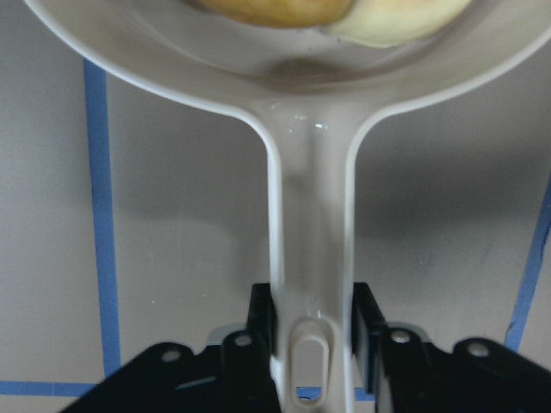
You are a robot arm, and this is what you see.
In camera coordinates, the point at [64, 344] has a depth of 22 cm.
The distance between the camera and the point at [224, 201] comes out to 21 cm.
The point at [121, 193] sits 20 cm from the camera.
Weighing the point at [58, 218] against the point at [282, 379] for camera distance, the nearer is the point at [282, 379].
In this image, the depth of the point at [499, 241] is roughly 22 cm.
